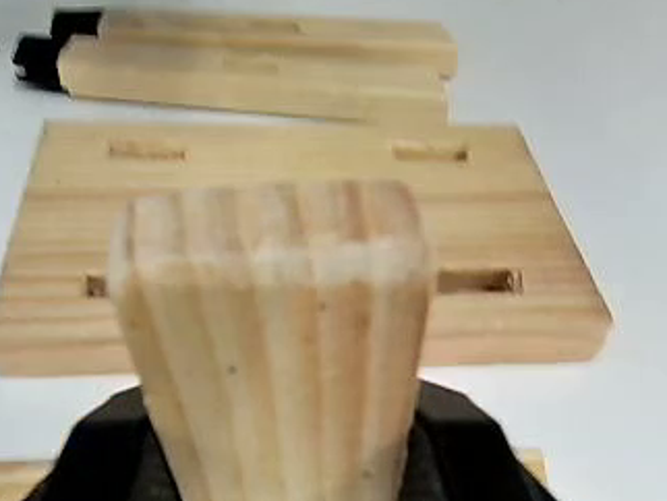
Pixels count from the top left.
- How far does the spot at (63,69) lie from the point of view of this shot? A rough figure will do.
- 35 centimeters
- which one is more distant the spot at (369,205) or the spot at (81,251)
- the spot at (81,251)
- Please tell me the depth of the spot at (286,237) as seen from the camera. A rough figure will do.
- 7 centimeters
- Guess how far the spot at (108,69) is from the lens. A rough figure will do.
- 35 centimeters
